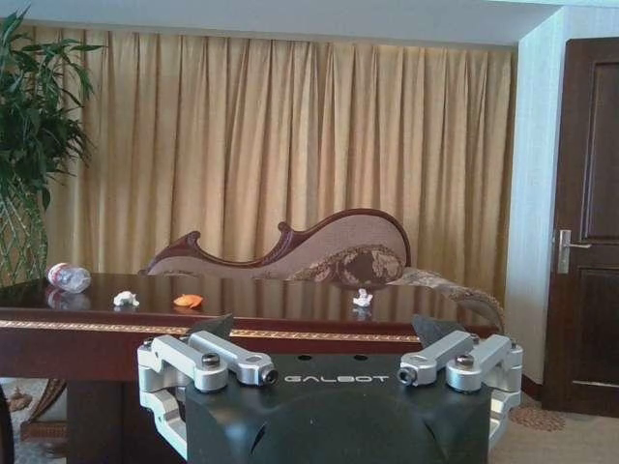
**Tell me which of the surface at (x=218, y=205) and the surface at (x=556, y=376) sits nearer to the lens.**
The surface at (x=556, y=376) sits closer.

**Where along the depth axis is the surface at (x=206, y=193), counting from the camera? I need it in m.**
The depth is 2.87 m.

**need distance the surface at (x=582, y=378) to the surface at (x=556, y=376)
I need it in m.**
My estimate is 0.13 m.

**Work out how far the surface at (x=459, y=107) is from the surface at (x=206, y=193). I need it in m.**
Around 2.06 m, point to point.

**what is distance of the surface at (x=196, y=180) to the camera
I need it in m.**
2.87 m.

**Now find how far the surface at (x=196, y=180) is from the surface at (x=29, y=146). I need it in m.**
They're about 1.05 m apart.

